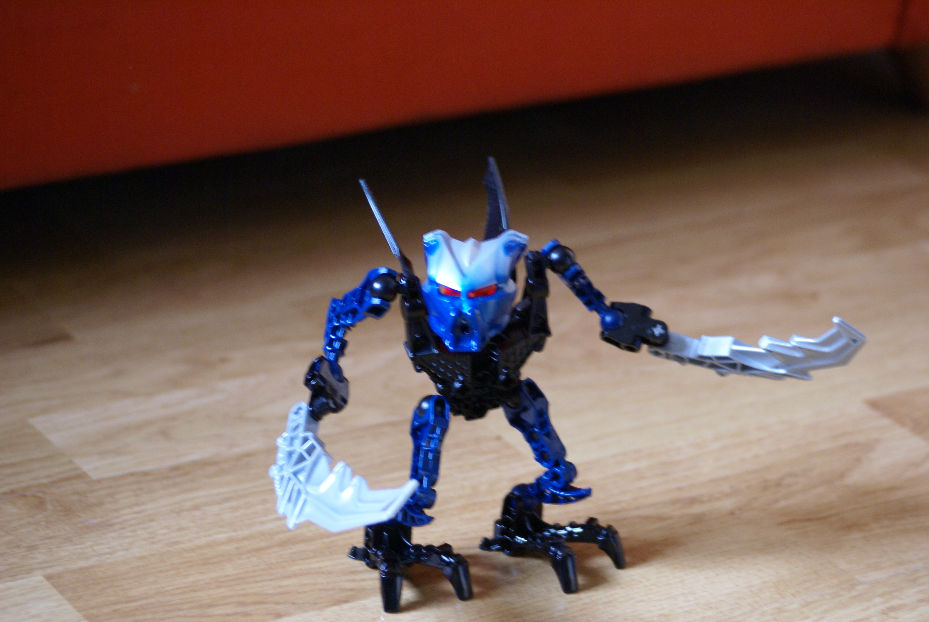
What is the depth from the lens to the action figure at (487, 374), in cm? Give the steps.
Edge pixels: (359, 180), (789, 375)
Physical size parallel to the image plane ≈ 17.5 cm
Size in pixels = sqrt((789 - 359)^2 + (375 - 180)^2) = 472 px
Focal length ≈ 2710 px
Depth = focal length * physical size / size in pixels = 2710 * 17.5 / 472 = 100.5 cm
